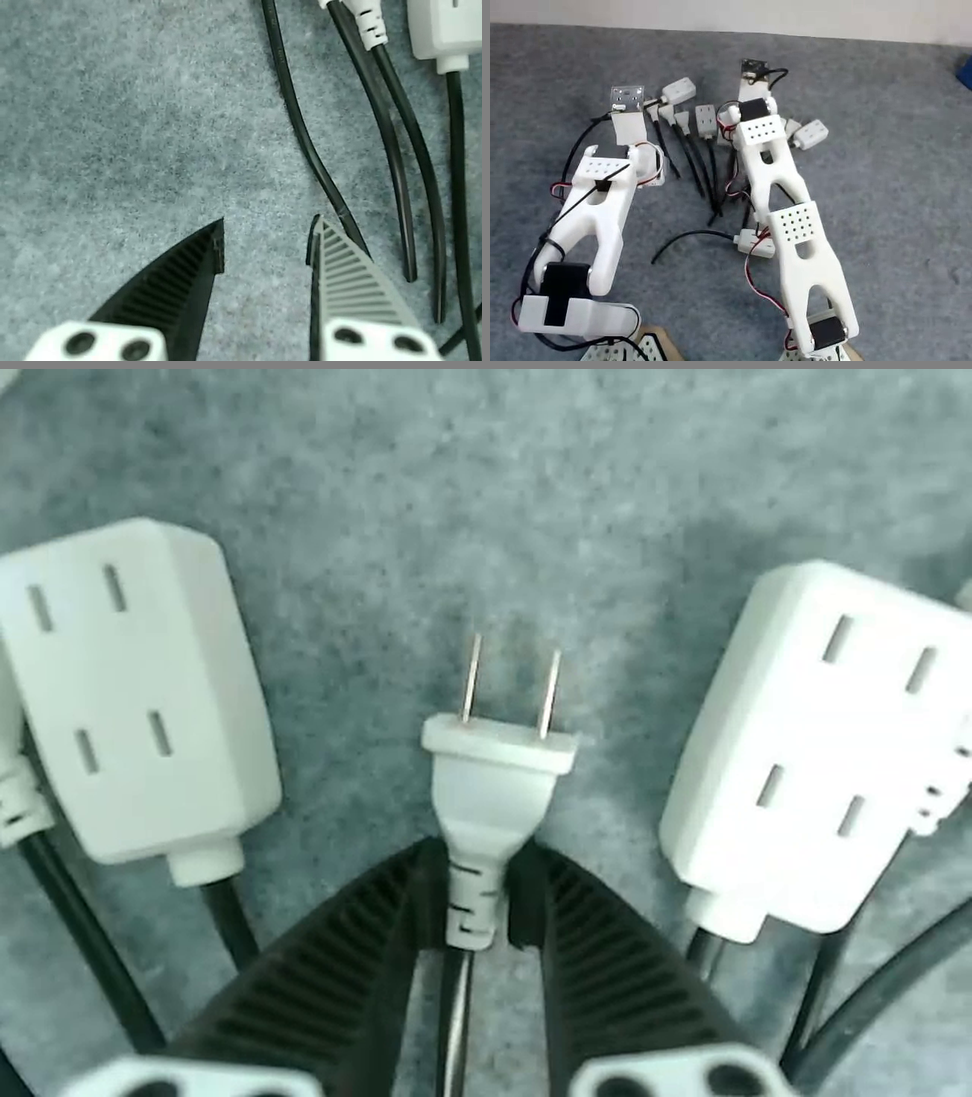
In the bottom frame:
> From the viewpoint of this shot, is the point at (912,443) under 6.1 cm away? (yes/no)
No.
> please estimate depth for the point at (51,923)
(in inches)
4.6 in.
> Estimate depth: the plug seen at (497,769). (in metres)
0.100 m.
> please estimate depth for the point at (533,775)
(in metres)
0.100 m.
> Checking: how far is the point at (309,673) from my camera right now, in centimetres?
10.4 cm.
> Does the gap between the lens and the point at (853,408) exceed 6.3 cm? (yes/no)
Yes.
